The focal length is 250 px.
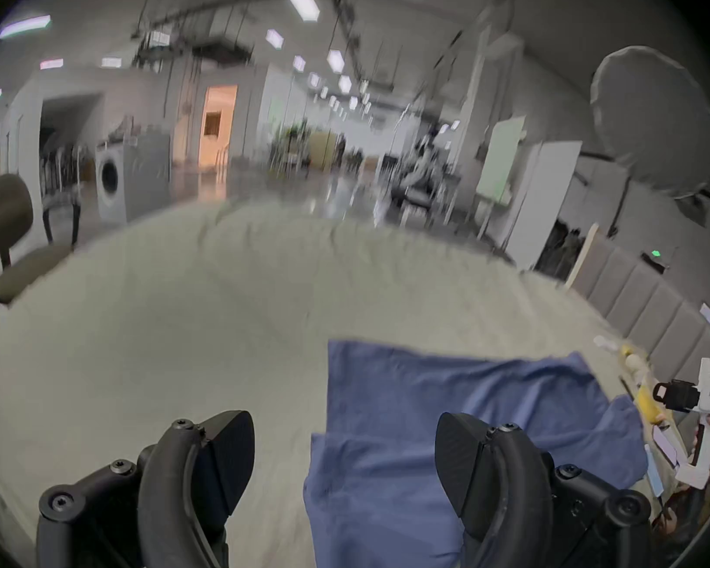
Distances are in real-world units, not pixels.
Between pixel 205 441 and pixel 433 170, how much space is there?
14.514 ft

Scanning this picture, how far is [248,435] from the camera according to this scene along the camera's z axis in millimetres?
90

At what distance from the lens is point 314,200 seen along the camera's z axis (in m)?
3.65

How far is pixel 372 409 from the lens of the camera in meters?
0.28

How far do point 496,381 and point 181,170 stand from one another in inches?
246.65

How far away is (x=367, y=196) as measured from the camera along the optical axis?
4816mm

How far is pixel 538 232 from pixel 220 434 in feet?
11.01

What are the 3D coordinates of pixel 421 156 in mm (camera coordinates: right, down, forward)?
(1100, -2113, 3682)

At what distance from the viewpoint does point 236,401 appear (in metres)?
0.24

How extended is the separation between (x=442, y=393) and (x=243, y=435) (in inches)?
12.21

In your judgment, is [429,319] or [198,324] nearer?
[198,324]

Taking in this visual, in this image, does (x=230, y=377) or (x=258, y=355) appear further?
(x=258, y=355)

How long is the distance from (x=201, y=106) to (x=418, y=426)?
25.752 ft

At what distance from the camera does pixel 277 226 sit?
2.458ft

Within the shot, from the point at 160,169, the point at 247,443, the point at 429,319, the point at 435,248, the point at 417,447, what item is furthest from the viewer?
the point at 160,169

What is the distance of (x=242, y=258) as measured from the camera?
524mm

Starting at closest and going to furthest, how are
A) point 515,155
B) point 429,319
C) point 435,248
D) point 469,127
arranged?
point 429,319
point 435,248
point 515,155
point 469,127

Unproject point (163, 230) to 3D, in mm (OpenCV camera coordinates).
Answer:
(-556, -167, 575)

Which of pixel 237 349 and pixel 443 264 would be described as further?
pixel 443 264

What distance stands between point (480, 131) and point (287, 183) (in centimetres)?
448.6

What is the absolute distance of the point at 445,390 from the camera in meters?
0.33

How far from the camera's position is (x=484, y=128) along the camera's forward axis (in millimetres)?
4570

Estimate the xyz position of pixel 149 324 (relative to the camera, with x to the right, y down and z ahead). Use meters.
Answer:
(-0.318, 0.057, 0.294)
